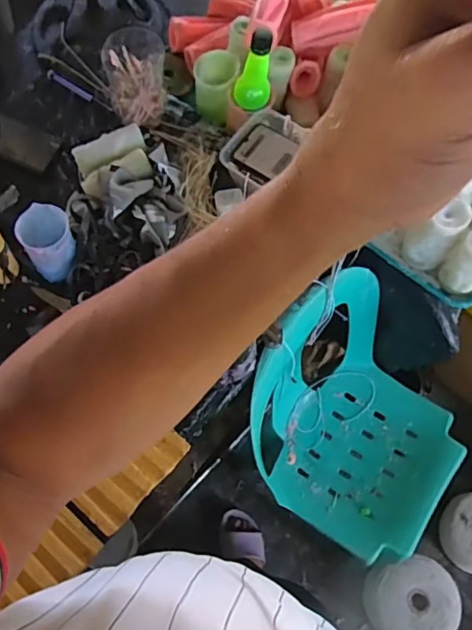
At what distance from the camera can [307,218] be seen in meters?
0.217

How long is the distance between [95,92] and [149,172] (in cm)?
21.9

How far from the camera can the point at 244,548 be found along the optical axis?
1.266m

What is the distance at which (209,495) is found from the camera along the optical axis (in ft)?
4.269

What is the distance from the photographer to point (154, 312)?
249mm

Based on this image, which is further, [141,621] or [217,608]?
[217,608]

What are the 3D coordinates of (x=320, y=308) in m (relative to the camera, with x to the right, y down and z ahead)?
(0.125, -0.005, 0.807)

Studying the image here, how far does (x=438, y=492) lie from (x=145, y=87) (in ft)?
2.938

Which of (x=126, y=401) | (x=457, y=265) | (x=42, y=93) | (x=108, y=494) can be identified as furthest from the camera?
(x=42, y=93)

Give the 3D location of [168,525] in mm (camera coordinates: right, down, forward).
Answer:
(-177, 547, 1263)

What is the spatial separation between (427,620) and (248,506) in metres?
0.482

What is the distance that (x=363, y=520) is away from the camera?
0.995 m

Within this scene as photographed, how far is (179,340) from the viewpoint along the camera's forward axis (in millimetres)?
253

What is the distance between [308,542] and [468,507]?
0.398m

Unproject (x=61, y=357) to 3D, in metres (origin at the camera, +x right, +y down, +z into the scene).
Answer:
(-0.092, 0.023, 0.259)

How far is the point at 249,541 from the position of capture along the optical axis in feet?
4.173

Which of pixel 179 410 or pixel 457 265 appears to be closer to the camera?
pixel 179 410

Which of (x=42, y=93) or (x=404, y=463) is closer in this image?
(x=42, y=93)

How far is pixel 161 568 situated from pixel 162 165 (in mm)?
597

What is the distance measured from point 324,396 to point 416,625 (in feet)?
1.993

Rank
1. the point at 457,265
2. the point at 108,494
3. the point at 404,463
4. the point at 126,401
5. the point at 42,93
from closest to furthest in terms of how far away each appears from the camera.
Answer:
1. the point at 126,401
2. the point at 108,494
3. the point at 457,265
4. the point at 42,93
5. the point at 404,463

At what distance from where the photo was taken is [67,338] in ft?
0.846

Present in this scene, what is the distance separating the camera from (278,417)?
3.327 ft
